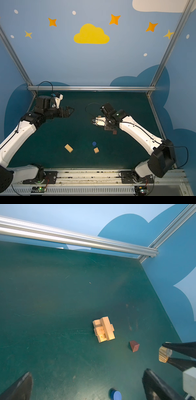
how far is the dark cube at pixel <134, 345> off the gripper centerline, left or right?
Should be 18.7 cm right.
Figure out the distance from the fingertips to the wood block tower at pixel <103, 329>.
roughly 28.9 cm
